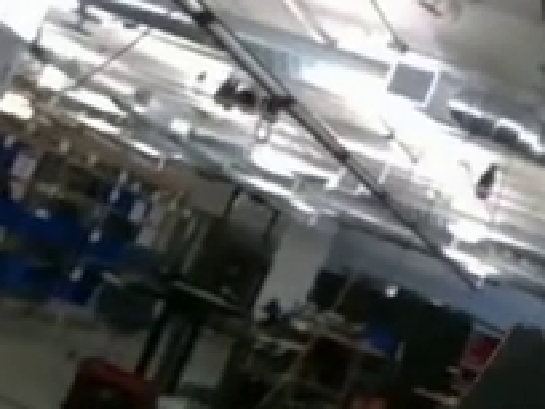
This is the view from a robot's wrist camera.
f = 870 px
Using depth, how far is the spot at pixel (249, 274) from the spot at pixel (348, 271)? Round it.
approx. 0.6m
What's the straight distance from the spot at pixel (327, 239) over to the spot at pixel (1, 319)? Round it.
approx. 2.1m
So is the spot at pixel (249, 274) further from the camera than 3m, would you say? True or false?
true
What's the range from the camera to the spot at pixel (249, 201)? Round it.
approx. 6.0m
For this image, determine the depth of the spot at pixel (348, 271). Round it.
approx. 5.8m
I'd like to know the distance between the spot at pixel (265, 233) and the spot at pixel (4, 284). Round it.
approx. 1.6m
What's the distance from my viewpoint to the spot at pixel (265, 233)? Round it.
approx. 5.9m
